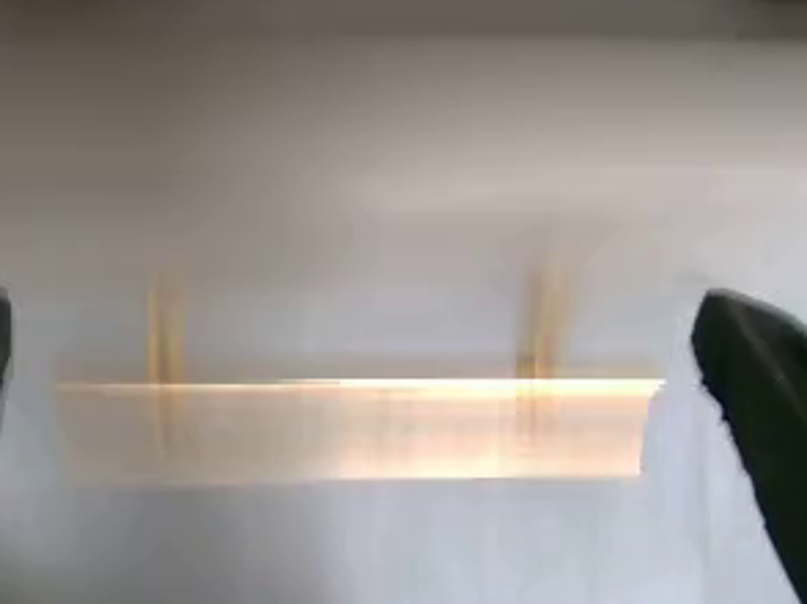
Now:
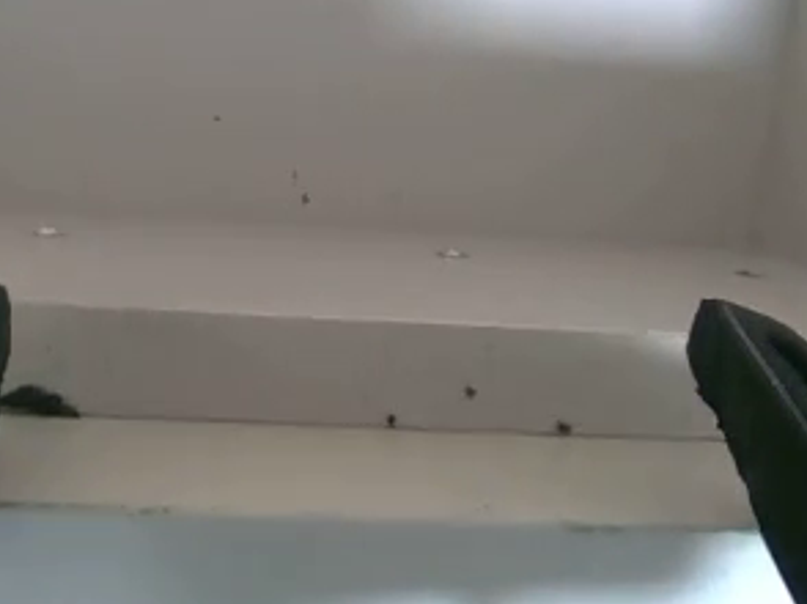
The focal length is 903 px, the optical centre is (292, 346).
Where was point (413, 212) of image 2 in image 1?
out of view
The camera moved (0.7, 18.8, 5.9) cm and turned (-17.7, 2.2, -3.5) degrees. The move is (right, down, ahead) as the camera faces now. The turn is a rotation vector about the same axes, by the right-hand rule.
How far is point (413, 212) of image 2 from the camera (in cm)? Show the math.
Same point in image 1: out of view, so can't triangulate
Depth by eye ≈ 28.6 cm
